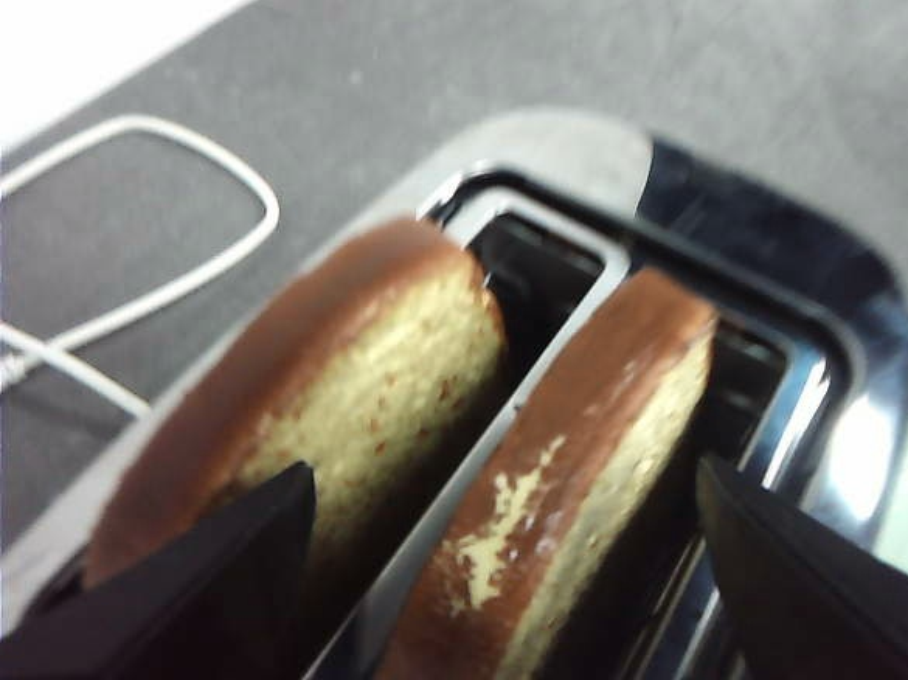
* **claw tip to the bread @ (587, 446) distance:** 1.4 cm
